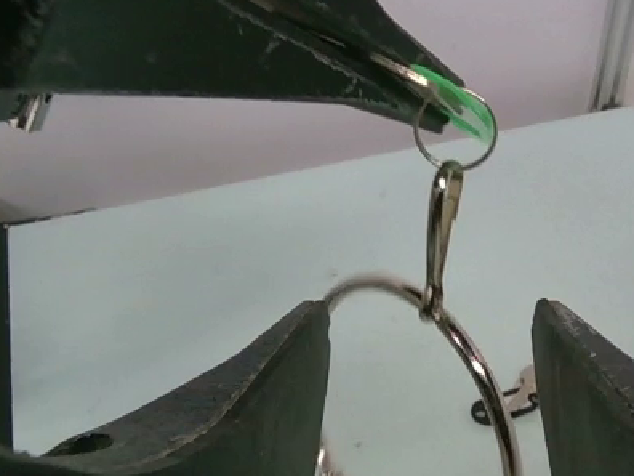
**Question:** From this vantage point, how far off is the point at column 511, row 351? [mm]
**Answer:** 496

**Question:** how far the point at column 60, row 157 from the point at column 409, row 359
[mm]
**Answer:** 413

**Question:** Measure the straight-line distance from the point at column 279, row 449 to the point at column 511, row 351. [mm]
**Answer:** 426

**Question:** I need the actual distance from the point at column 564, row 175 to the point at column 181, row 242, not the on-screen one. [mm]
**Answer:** 385

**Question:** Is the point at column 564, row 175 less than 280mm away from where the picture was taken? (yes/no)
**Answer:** no

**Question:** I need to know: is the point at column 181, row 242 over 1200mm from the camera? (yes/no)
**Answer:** no

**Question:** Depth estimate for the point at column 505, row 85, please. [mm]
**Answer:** 823

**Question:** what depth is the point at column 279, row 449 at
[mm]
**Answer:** 101

